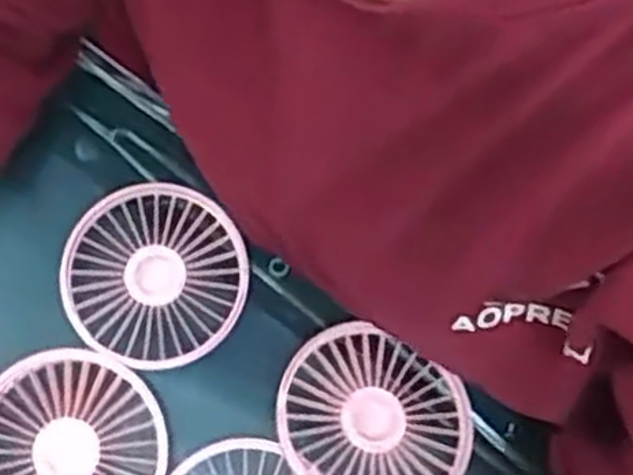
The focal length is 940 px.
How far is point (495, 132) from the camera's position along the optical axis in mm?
246

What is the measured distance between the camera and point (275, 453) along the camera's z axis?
43.2 cm

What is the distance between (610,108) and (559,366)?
0.355 feet

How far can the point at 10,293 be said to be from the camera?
439mm

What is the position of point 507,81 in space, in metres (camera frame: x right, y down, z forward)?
(0.047, -0.038, 0.235)

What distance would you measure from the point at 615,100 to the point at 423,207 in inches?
3.10

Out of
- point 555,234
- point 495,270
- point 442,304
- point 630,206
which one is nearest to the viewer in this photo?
point 630,206

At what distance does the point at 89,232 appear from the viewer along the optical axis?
45.3 centimetres

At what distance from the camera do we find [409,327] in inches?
13.47

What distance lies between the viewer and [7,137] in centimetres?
44.2

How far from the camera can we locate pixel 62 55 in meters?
0.459

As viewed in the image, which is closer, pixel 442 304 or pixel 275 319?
pixel 442 304

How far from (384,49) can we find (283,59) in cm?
4.1

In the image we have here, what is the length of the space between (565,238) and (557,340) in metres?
0.061

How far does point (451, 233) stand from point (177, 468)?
205 mm

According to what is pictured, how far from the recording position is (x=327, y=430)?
16.95 inches

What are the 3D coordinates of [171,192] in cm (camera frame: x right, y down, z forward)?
(-7.2, -2.2, 45.8)

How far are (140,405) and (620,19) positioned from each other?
29.2 centimetres

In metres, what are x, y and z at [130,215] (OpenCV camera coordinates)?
(-0.092, -0.011, 0.456)

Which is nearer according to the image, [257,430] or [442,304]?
[442,304]

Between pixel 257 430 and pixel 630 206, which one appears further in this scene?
pixel 257 430

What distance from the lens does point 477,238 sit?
0.275 metres

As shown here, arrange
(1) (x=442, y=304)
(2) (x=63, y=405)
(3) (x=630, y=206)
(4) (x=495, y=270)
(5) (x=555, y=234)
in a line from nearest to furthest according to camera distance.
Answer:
(3) (x=630, y=206) → (5) (x=555, y=234) → (4) (x=495, y=270) → (1) (x=442, y=304) → (2) (x=63, y=405)
